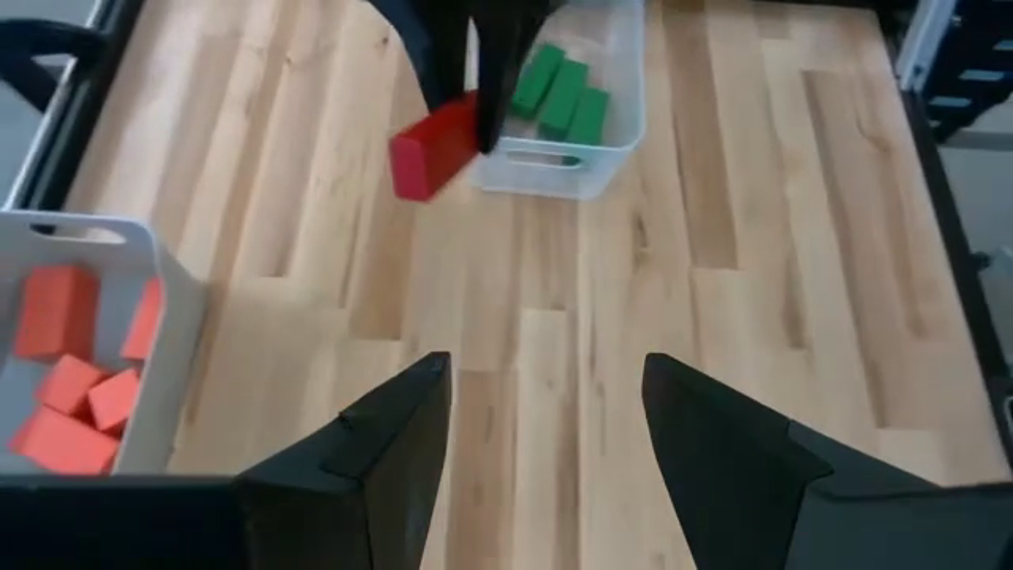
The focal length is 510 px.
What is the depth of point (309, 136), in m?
0.433
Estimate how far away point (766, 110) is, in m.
0.471
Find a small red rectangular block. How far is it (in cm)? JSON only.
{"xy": [434, 148], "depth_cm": 18.3}
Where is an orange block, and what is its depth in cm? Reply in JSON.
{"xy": [60, 285], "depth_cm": 34.2}
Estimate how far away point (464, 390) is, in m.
0.364
